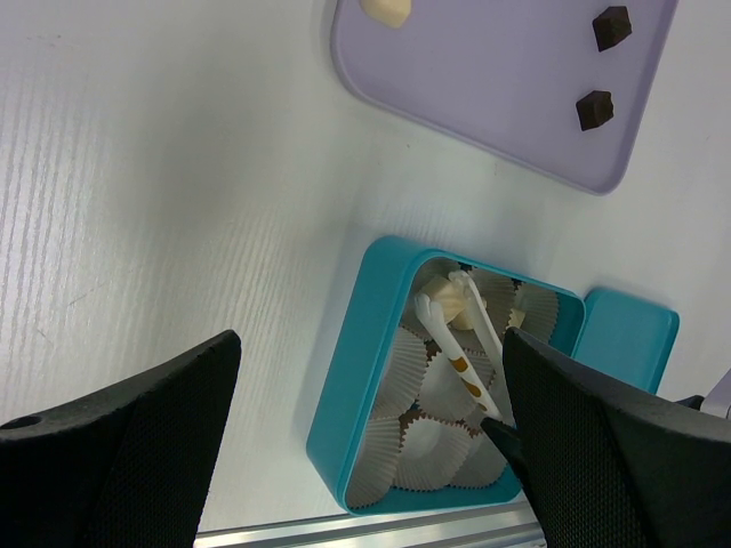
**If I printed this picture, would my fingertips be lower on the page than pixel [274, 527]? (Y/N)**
N

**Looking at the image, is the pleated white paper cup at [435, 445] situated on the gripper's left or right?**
right

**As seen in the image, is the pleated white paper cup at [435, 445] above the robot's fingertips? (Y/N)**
N

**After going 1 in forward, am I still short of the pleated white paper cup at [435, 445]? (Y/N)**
Y

